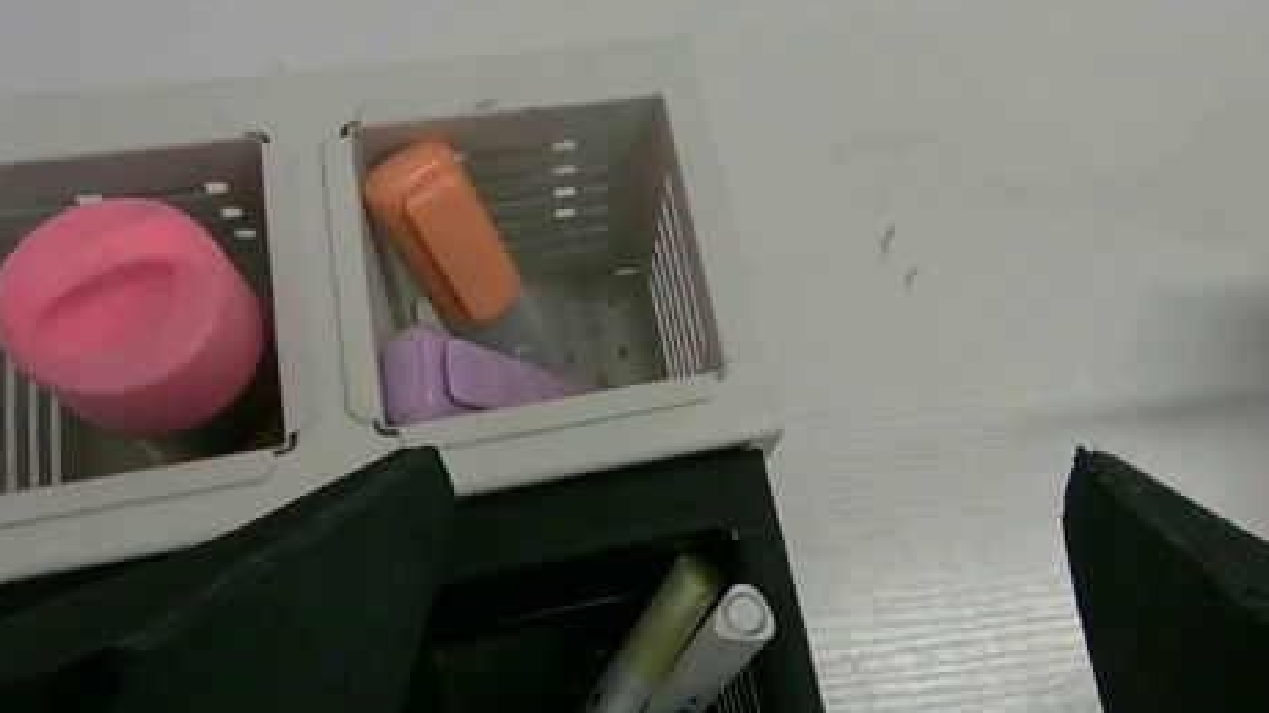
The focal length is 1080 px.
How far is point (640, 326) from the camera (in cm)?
35.5
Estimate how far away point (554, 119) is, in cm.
26.4
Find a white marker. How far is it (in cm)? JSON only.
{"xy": [739, 629], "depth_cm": 21.0}
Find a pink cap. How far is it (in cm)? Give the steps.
Position in the image: (119, 306)
Endpoints: (41, 226), (224, 409)
Apparent size = sqrt((224 - 41)^2 + (409 - 226)^2) = 259 px
True size ≈ 4.8 cm
Depth = focal length * true size / apparent size = 1080 * 4.8 / 259 = 20.0 cm
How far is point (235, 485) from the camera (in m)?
0.216
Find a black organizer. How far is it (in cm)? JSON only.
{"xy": [543, 573], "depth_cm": 23.4}
